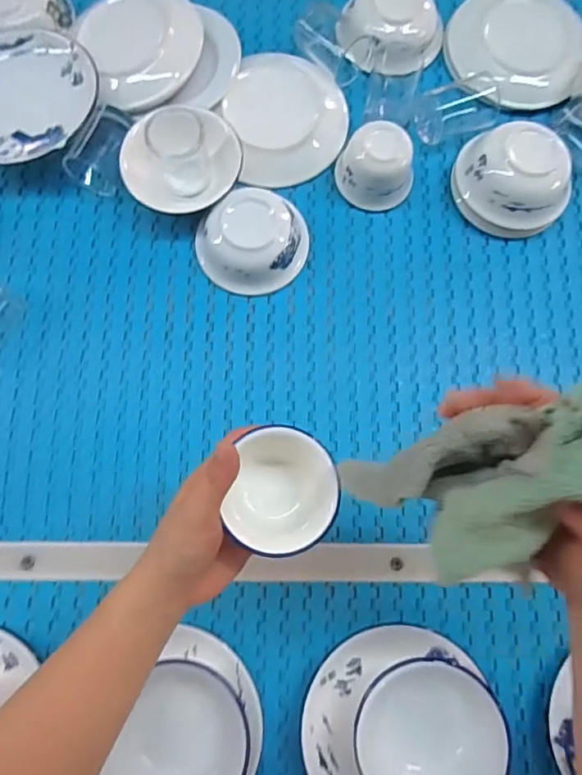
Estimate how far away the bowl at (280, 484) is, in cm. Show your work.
Edge pixels: (280, 425), (280, 558)
Actual span ≈ 8.7 cm
Apparent span = 558 − 425 = 133 px
Focal length ≈ 530 px
Depth = focal length × actual span / apparent span = 530 × 8.7 / 133 = 34.7 cm
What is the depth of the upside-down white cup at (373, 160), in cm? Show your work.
Edge pixels: (374, 120), (374, 212)
Actual span ≈ 8.9 cm
Apparent span = 212 − 120 = 92 px
Depth = focal length × actual span / apparent span = 530 × 8.9 / 92 = 51.3 cm
